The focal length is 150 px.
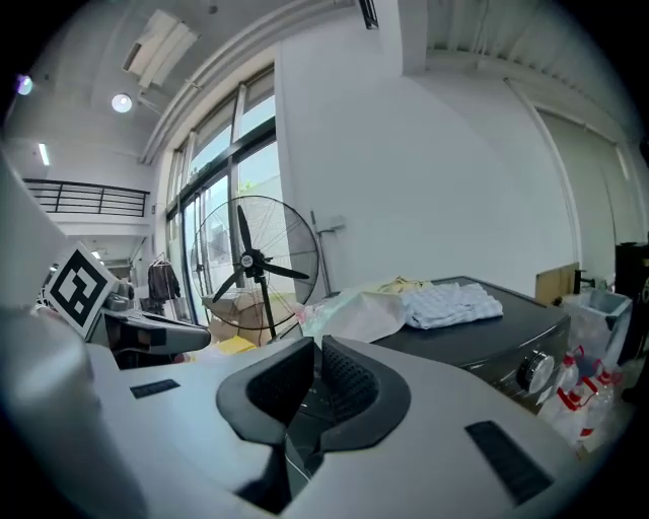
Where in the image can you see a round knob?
[533,371]

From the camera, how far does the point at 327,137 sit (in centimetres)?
90.5

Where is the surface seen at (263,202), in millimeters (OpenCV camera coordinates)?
(-346, -351, 845)

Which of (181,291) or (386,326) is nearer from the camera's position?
(386,326)

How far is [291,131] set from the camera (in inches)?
39.27

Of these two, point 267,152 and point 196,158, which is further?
point 196,158

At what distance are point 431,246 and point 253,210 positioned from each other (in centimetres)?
106.4

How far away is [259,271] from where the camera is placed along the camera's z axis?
32.60 inches

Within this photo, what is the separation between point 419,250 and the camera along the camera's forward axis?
2.533 feet

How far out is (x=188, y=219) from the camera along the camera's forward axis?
83.84 inches

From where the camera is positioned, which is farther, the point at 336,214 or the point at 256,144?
the point at 256,144

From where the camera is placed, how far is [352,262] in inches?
35.96

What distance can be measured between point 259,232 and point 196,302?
2.31m

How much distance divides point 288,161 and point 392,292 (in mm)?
1127

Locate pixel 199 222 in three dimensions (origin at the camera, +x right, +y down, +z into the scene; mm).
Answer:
(-1874, -596, 1952)

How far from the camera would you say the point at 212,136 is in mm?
1894

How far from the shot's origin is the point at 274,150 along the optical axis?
1.45 metres

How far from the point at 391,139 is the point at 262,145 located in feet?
4.92
